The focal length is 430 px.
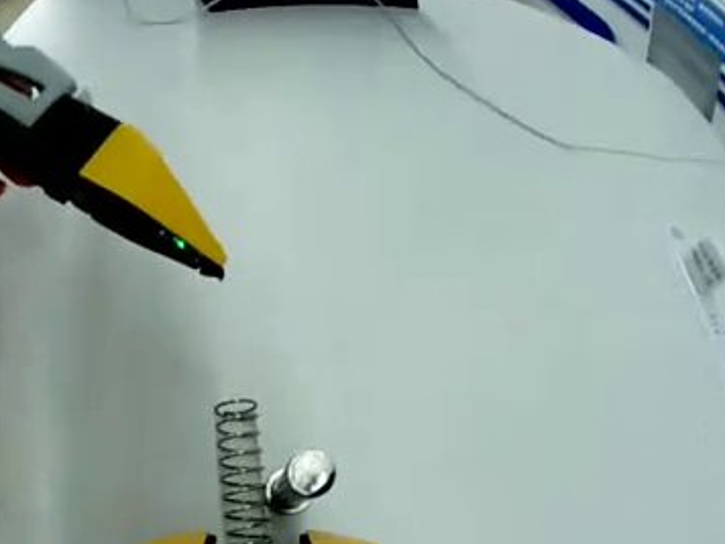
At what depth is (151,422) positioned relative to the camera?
13.3 centimetres

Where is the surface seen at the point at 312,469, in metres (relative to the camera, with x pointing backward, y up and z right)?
(-0.087, -0.043, -0.010)

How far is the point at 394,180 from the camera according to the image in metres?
0.233

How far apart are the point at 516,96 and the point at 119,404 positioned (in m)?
0.367

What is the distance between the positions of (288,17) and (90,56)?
0.568ft

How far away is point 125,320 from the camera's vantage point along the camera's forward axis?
0.500ft

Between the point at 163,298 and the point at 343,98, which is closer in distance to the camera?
the point at 163,298

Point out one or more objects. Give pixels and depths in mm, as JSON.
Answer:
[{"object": "upright pin", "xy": [306, 481], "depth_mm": 86}, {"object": "bench", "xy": [518, 341], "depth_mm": 194}, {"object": "spring", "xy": [241, 473], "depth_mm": 131}]

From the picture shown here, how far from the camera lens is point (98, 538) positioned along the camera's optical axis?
0.343 ft

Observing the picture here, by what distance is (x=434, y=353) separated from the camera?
0.586 feet

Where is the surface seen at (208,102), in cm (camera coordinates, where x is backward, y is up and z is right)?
(-24.1, 10.8, -8.9)

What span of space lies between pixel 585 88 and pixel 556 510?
442 mm

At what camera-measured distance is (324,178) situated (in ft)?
0.726

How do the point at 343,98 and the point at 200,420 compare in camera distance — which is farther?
the point at 343,98

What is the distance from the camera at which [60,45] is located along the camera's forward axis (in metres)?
0.268

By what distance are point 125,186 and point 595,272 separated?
0.250 m

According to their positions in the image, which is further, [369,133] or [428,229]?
[369,133]

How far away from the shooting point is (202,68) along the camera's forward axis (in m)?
0.265
